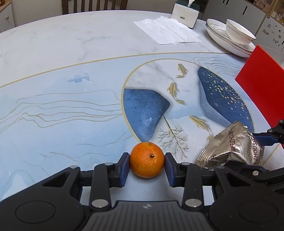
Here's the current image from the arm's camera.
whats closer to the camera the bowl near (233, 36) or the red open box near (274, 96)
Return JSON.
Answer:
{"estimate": "red open box"}
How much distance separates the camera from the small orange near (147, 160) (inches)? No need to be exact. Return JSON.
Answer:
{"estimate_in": 6}
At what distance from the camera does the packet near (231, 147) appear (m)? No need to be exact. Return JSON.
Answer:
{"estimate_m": 0.16}
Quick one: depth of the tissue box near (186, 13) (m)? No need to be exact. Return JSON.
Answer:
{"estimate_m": 0.44}
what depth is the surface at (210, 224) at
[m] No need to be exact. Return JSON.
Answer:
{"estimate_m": 0.05}
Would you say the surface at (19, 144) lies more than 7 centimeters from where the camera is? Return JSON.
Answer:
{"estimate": true}
